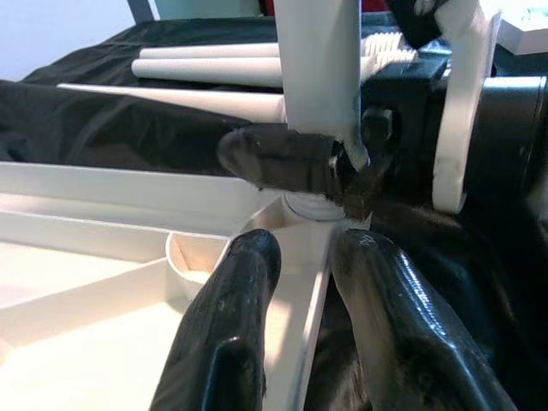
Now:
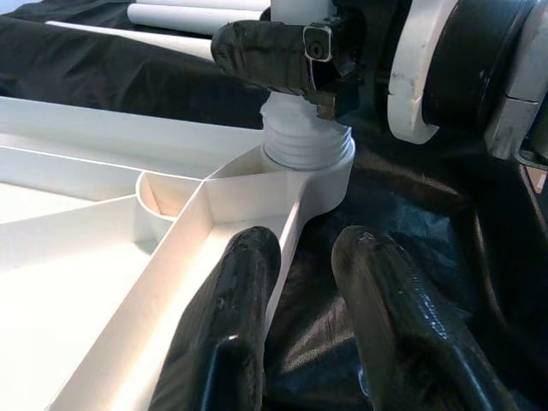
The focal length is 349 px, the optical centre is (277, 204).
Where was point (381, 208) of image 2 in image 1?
hidden
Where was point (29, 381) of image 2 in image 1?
out of view
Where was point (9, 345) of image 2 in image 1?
out of view
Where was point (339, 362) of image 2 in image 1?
out of view
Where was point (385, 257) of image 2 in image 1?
on the gripper
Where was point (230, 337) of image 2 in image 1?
on the gripper
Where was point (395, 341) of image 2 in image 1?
on the gripper
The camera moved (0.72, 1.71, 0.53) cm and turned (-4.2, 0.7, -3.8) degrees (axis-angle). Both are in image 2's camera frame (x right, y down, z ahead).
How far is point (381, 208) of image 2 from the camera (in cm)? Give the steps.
Same point in image 1: hidden, so can't triangulate
Estimated depth ≈ 20.0 cm
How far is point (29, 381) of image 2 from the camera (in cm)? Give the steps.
Same point in image 1: out of view, so can't triangulate
Estimated depth ≈ 13.3 cm
